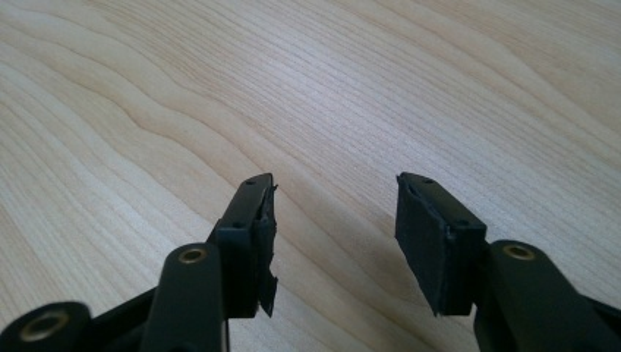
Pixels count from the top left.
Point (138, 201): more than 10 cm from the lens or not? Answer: yes
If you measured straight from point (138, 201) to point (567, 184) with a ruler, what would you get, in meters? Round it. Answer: Straight-line distance, point (138, 201) to point (567, 184): 0.18 m.
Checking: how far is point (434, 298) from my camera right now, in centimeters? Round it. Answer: Looking through the camera, point (434, 298) is about 7 cm away.
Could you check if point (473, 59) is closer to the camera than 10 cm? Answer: no
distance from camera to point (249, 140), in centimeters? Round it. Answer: The z-distance from the camera to point (249, 140) is 14 cm.
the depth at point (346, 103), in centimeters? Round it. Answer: Looking through the camera, point (346, 103) is about 14 cm away.
